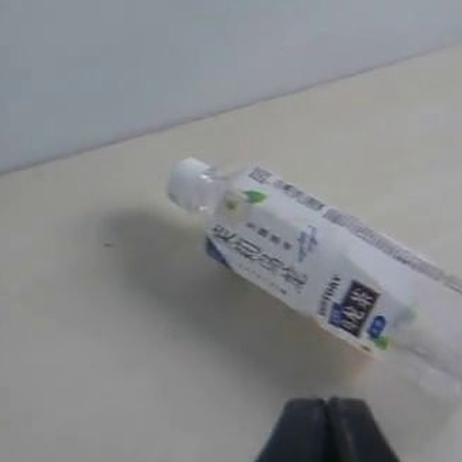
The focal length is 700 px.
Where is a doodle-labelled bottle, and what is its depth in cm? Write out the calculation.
Position in the image: (367, 289)
Opposite edges: (309, 316), (360, 222)
Apparent span = √((360 - 309)² + (316 - 222)²) = 107 px
Real span ≈ 5.8 cm
Distance = focal length × real span / apparent span = 700 × 5.8 / 107 = 37.9 cm
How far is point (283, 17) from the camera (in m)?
0.468
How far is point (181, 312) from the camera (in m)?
0.401
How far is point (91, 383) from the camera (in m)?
0.365
